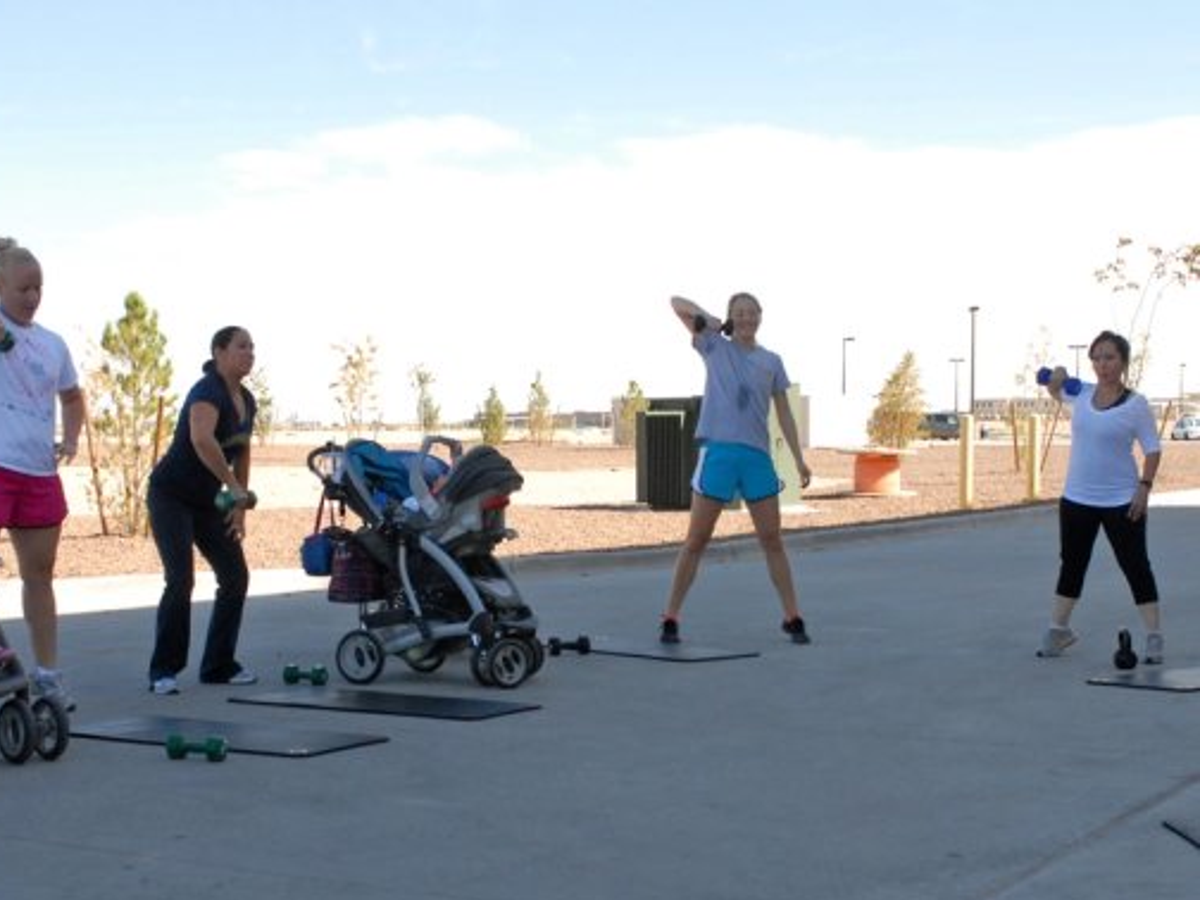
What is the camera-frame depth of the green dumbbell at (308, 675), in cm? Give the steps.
Opposite edges: (282, 674), (329, 676)
Physical span across the view ≈ 23.1 cm
Span in pixels = √((329 - 282)² + (676 - 674)²) = 47 px
Focal length ≈ 1940 px
Depth = focal length × physical span / span in pixels = 1940 × 23.1 / 47 = 953.5 cm
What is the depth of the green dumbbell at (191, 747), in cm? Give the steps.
Opposite edges: (164, 746), (228, 750)
Physical span across the view ≈ 24.1 cm
Span in pixels = √((228 - 164)² + (750 - 746)²) = 64 px
Depth = focal length × physical span / span in pixels = 1940 × 24.1 / 64 = 730.5 cm
